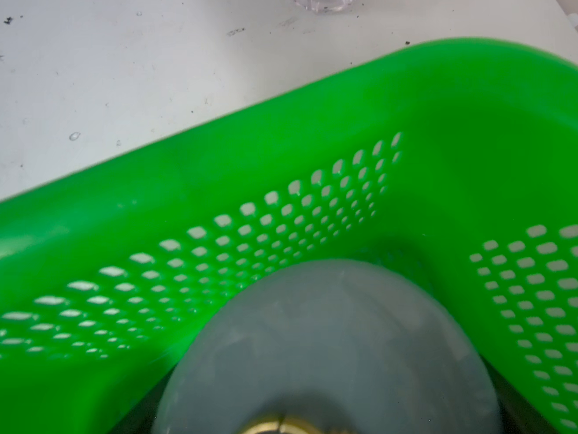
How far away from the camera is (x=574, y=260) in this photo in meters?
0.098

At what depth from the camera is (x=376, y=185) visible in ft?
0.375

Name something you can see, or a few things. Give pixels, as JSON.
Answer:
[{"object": "grey tea canister", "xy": [330, 339]}]

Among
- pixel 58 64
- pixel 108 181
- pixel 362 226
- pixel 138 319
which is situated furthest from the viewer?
pixel 58 64

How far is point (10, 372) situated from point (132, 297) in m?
0.041

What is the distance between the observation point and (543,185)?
0.300 feet

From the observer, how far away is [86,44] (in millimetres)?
190

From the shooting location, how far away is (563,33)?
20.0cm

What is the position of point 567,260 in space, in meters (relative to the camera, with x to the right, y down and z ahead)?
(0.105, 0.015, 0.100)

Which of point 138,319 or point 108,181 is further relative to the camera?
point 138,319

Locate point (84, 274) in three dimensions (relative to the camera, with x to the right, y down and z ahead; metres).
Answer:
(-0.048, 0.012, 0.078)

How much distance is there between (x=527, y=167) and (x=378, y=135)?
5.5 cm

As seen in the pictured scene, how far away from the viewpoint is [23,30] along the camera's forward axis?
0.191 meters

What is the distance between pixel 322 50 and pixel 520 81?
140 mm

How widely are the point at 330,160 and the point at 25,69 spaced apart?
0.660 feet

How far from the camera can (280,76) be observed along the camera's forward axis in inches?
7.36

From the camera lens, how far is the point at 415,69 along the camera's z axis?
7.6 cm

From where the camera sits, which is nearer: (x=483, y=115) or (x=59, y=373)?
(x=483, y=115)
